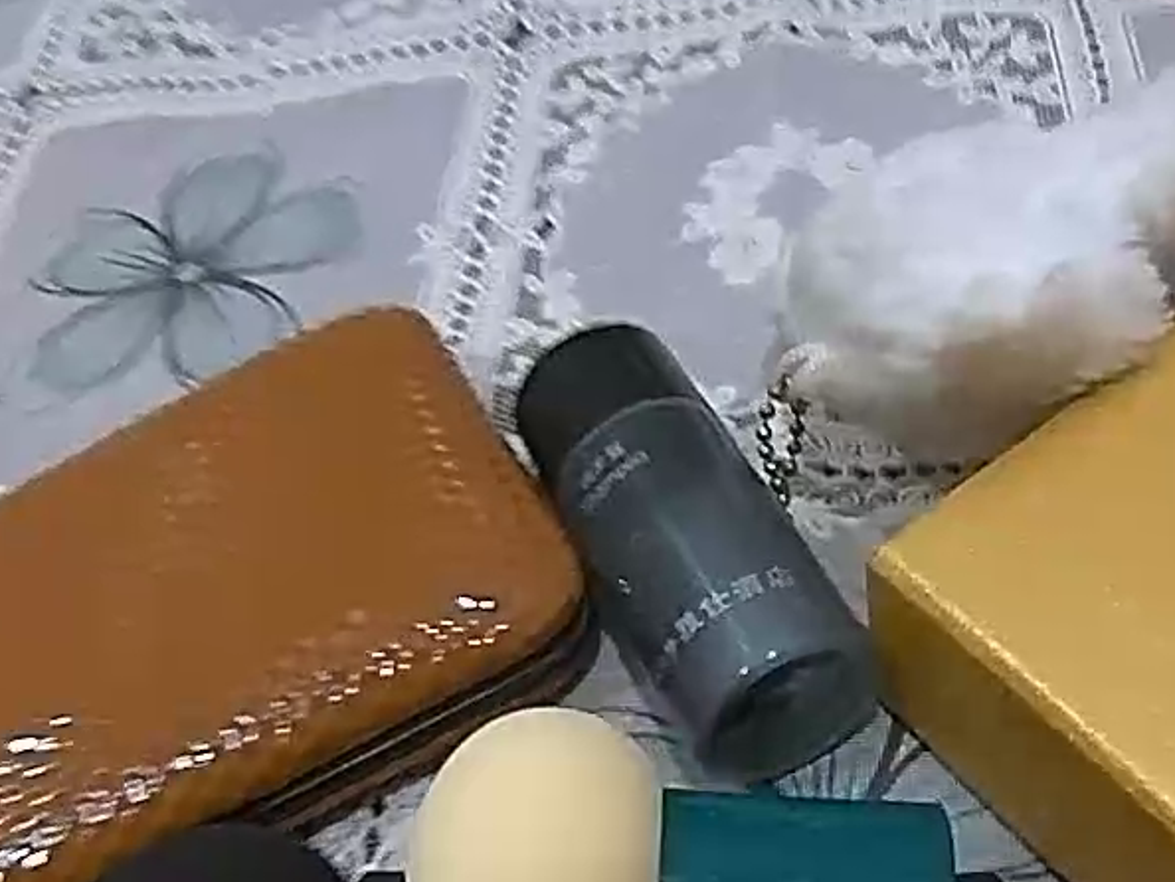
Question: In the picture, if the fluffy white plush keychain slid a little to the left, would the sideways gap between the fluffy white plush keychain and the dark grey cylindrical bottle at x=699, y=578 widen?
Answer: no

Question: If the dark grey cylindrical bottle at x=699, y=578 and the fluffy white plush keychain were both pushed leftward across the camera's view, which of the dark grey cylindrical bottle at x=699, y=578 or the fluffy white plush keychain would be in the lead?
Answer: the dark grey cylindrical bottle

